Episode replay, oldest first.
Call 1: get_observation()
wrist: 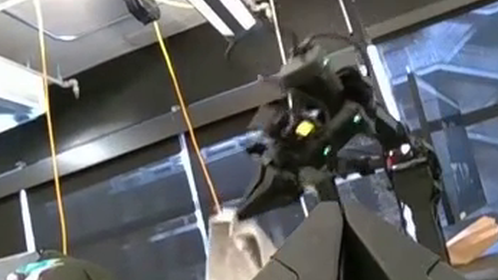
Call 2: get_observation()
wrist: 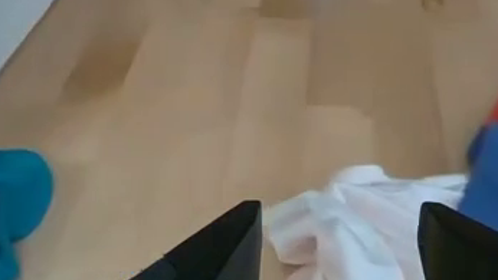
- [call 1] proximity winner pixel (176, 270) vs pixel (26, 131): pixel (176, 270)
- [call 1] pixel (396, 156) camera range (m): 0.8
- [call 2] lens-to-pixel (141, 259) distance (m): 0.3
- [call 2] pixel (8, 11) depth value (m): 0.4
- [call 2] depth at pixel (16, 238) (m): 0.3
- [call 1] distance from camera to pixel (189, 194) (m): 3.4
